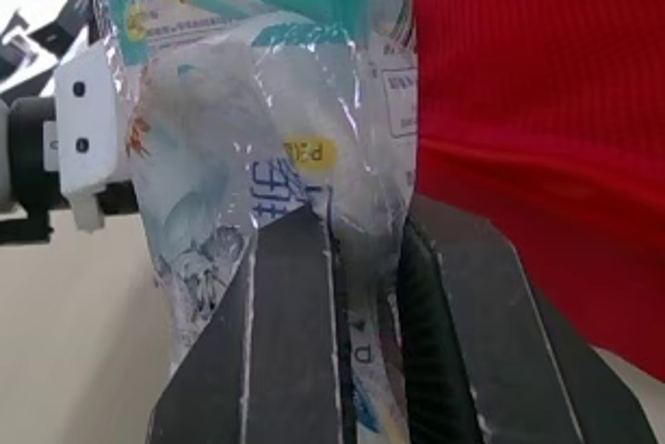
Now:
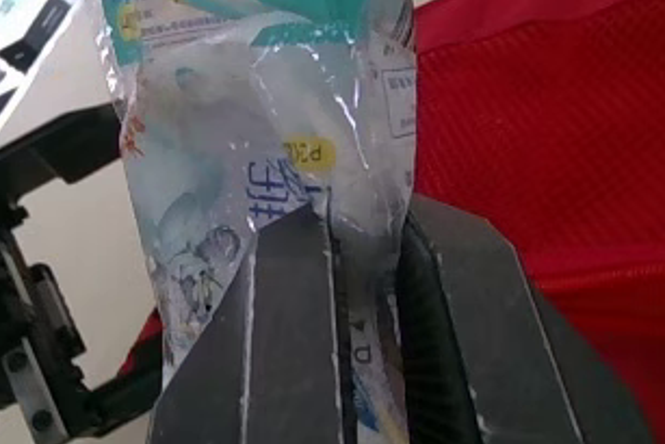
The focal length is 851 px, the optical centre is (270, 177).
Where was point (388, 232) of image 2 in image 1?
on the gripper
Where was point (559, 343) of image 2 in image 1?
on the gripper
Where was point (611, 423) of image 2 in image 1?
on the gripper
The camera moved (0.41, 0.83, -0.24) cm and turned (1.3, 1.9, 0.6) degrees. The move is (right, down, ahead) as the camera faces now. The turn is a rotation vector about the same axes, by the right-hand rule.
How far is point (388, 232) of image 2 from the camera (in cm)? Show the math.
In image 1: it moves with the camera, so can't triangulate
Estimated depth ≈ 8.9 cm
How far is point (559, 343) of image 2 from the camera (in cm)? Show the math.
In image 1: it moves with the camera, so can't triangulate
Estimated depth ≈ 6.8 cm
